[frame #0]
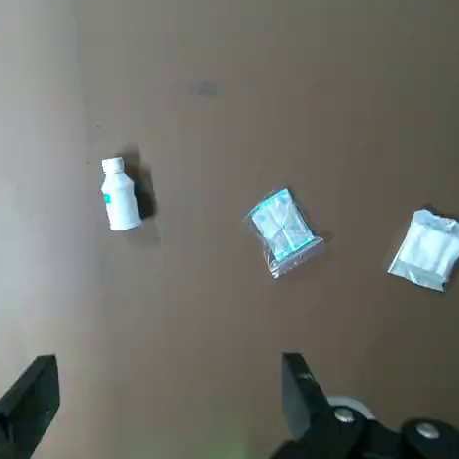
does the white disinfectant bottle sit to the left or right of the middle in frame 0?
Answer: left
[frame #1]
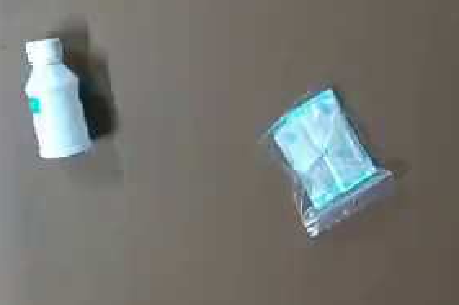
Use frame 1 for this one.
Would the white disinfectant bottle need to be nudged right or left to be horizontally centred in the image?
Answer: right
